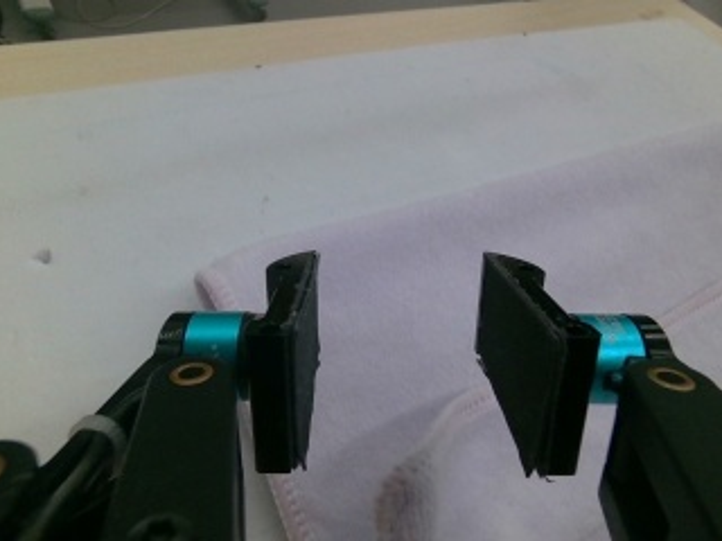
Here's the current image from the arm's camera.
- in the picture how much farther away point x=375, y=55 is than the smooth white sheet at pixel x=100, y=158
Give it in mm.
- approximately 92 mm
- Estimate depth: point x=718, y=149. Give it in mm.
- approximately 313 mm
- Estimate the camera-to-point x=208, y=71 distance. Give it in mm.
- approximately 251 mm
